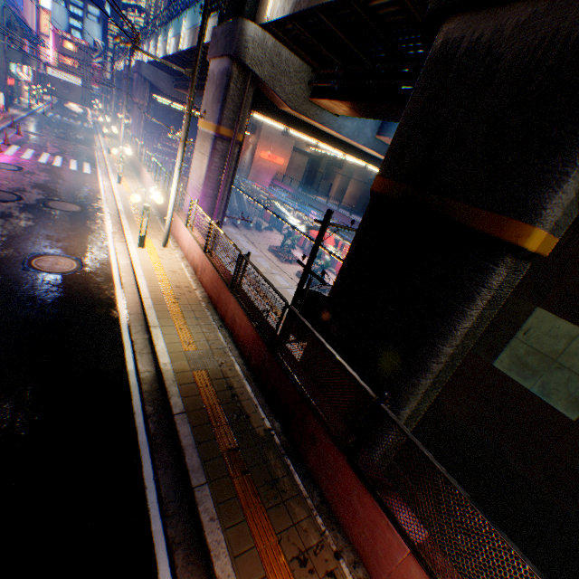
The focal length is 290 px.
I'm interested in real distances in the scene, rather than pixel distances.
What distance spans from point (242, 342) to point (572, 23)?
25.7 feet

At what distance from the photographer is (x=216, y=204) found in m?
16.0

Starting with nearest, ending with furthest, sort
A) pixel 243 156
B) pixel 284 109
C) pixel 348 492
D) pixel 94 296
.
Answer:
pixel 348 492, pixel 94 296, pixel 284 109, pixel 243 156

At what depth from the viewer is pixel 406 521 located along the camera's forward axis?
367cm

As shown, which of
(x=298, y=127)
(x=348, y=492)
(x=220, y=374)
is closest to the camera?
(x=348, y=492)

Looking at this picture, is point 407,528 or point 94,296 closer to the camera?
point 407,528

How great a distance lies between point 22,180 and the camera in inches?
543

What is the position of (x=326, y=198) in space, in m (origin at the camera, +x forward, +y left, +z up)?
(66.69, -8.44, 20.94)

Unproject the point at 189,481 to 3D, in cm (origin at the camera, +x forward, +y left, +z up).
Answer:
(453, 156, -301)

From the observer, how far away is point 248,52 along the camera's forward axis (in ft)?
41.4

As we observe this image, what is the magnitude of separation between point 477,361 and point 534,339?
7.77 feet

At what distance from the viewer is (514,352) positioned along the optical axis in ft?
39.3

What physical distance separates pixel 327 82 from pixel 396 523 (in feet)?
51.7

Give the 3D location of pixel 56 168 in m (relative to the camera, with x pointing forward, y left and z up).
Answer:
(17.33, 13.94, 7.23)

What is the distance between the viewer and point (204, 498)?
14.1 ft

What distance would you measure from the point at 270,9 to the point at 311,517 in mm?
16422

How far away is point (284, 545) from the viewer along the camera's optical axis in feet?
13.5

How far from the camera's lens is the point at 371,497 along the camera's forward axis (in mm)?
4145

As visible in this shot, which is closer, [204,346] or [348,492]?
[348,492]

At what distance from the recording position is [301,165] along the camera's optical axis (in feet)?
180

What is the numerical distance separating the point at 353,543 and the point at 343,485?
77 centimetres

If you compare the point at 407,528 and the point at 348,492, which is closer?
the point at 407,528

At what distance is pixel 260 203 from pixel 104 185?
1216 centimetres
